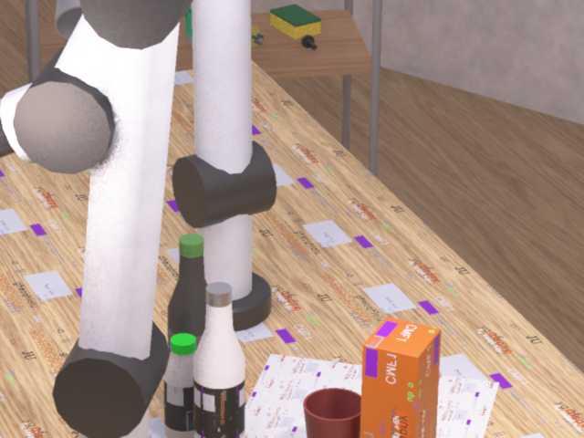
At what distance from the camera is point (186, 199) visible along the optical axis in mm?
2892

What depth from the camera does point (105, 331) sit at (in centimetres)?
246.2

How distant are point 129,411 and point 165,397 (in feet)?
0.668

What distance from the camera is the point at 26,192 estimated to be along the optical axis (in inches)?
130.10

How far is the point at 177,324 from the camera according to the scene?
8.830ft

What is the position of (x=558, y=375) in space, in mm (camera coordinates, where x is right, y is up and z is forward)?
(339, -199, 2846)

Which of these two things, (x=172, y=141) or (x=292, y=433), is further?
(x=172, y=141)

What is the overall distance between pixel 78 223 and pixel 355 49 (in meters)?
0.930

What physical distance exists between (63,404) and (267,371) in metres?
0.417

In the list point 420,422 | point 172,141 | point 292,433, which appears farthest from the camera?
point 172,141

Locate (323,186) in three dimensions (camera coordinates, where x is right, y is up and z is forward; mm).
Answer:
(47, 48, 3334)

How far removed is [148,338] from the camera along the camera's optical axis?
2.494 metres

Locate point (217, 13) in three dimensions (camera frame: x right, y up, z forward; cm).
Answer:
(-9.2, 25.4, 276.6)

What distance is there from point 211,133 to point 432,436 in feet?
1.694

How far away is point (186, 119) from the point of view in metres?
3.550

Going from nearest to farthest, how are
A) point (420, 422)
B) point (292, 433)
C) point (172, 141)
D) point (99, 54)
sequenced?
1. point (99, 54)
2. point (420, 422)
3. point (292, 433)
4. point (172, 141)

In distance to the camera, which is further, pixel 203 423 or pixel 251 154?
pixel 251 154

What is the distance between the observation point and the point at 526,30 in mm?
5142

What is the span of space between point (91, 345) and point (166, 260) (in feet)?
2.117

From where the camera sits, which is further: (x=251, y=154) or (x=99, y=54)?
(x=251, y=154)

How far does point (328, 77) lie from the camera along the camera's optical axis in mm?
5375

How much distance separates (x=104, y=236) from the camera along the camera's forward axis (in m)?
2.411

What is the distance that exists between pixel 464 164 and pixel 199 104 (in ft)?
7.098
